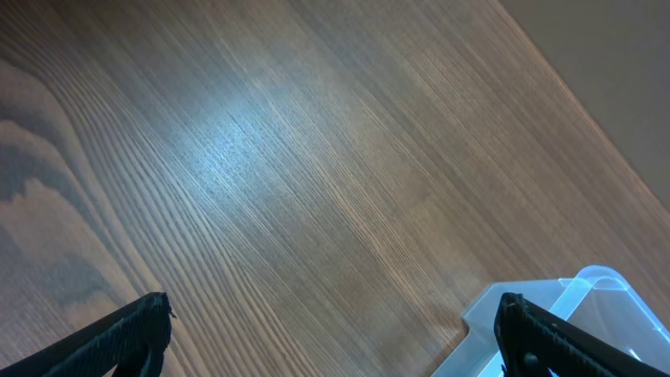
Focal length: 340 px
Relative to pixel [154, 256], pixel [399, 215] is further back by 58 millimetres.
Relative to pixel [352, 250], pixel [456, 63] is further back by 79 millimetres.
From the viewpoint of this photo, pixel [377, 90] is 419 millimetres away.
By my estimate, pixel [376, 156] is 401 millimetres from the camera.
The straight-line distance between pixel [399, 215] and pixel [154, 256] is 261 millimetres.
The z-distance from the camera to pixel [331, 88] is 408 millimetres.
The segment joining pixel [352, 250] and pixel [377, 90] has a length of 197 millimetres.
